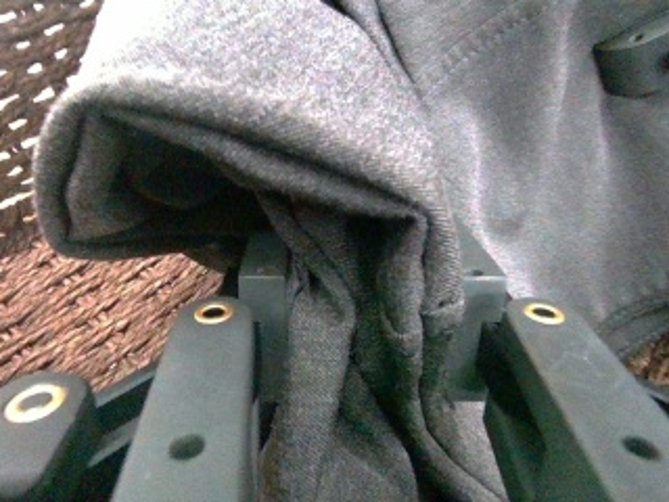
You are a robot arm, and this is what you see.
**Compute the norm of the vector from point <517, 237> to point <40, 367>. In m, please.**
0.19m.

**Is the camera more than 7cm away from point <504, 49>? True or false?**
True.

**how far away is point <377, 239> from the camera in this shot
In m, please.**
0.08m.

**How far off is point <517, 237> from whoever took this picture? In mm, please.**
148mm.

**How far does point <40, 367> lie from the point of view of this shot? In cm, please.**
18cm.

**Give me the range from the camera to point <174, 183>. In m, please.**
0.09m.

